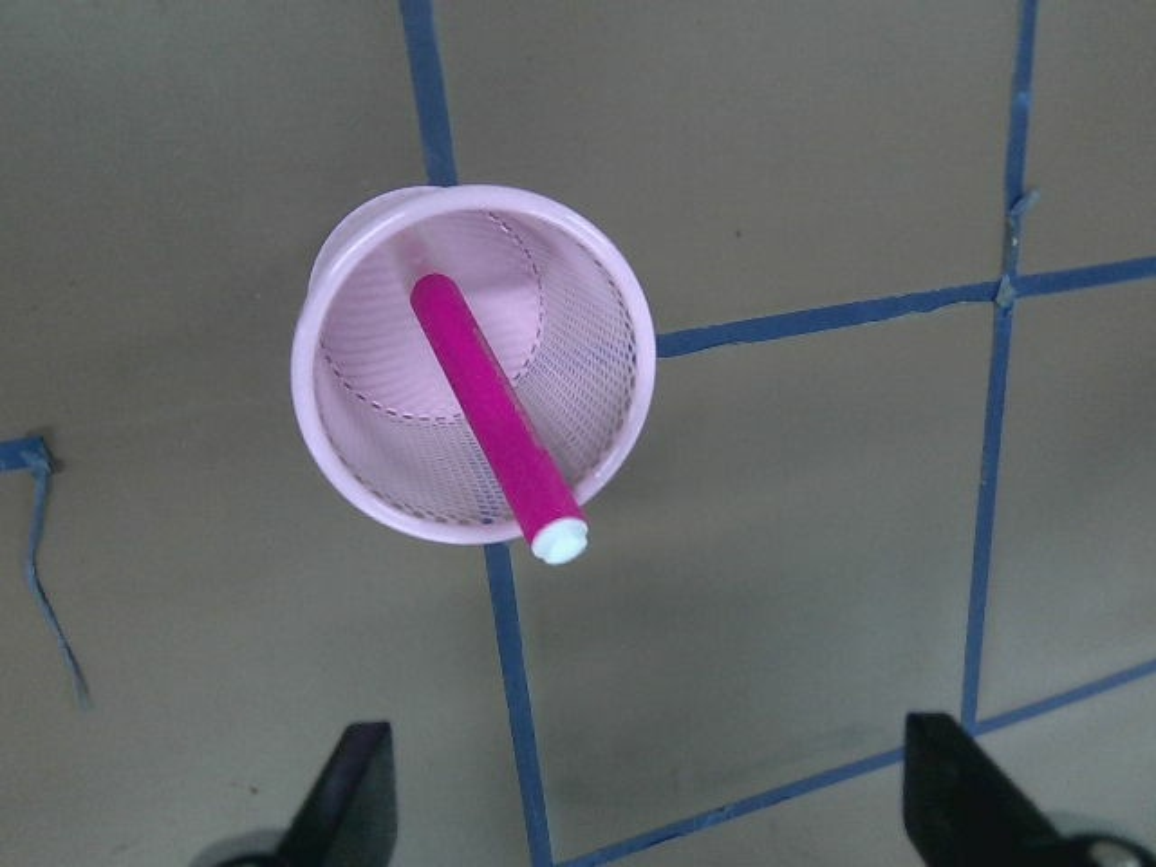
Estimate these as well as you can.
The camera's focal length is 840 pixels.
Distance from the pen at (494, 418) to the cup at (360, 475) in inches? Roughly 1.5 in.
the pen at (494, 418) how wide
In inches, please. Roughly 0.6 in.
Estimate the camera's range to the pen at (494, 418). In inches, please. Roughly 8.8 in.
